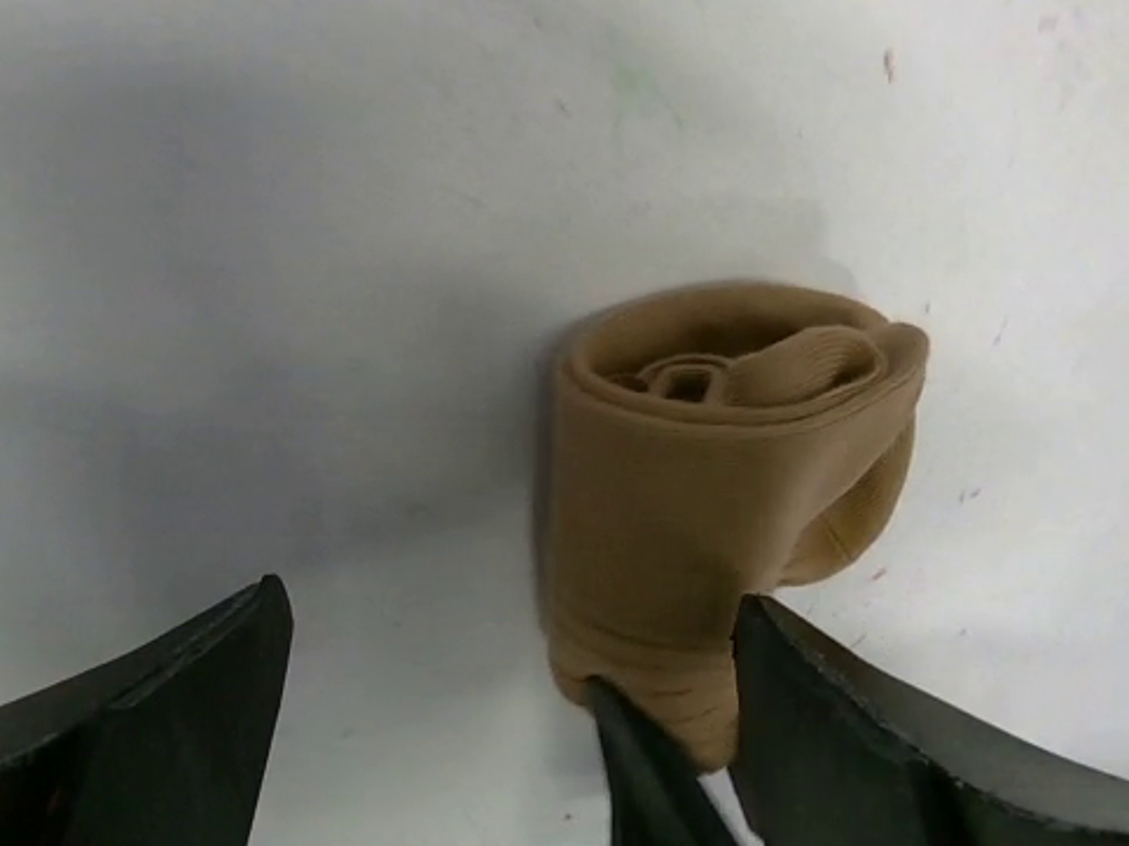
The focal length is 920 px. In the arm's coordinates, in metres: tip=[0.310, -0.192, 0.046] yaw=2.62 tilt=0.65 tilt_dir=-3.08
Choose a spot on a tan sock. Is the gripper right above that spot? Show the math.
Tan sock: at (735, 419)
Spot straight below the gripper: (412, 503)
Gap right in the image: about 0.042 m
Gap up in the image: about 0.025 m
Image right, in the arm's axes = (cos(yaw), sin(yaw)) = (cos(2.62), sin(2.62)) = (-0.867, 0.498)
Image up, in the arm's axes = (-sin(yaw), cos(yaw)) = (-0.498, -0.867)
Move = gap right * image right + gap up * image up = 0.042 * (-0.867, 0.498) + 0.025 * (-0.498, -0.867) = (-0.049, -0.001) m
New position = tip + move = (0.310, -0.192) + (-0.049, -0.001) = (0.261, -0.193) m
Distance to move = sqrt((-0.049)^2 + (-0.001)^2) = 0.049 m
Lined up (within 0.02 m)? 0.049 >= 0.02, so no
